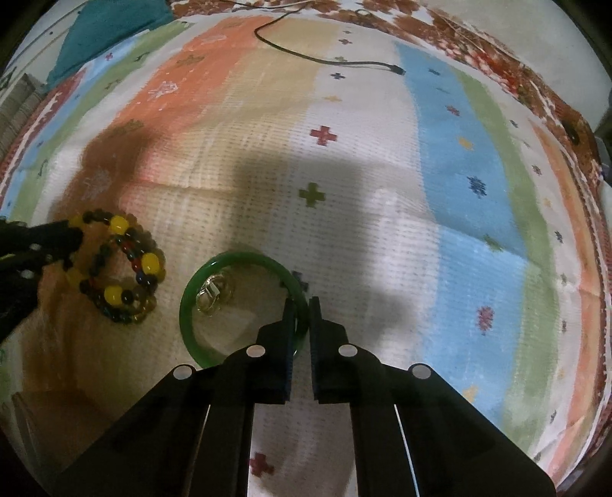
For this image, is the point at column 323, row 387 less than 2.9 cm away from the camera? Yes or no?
no
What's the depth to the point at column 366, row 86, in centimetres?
19.8 cm
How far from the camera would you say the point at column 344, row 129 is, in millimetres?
169 mm
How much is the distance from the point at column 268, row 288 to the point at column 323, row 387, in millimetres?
73 mm
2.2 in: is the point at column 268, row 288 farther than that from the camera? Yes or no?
yes
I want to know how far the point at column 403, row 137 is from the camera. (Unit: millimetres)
174 mm
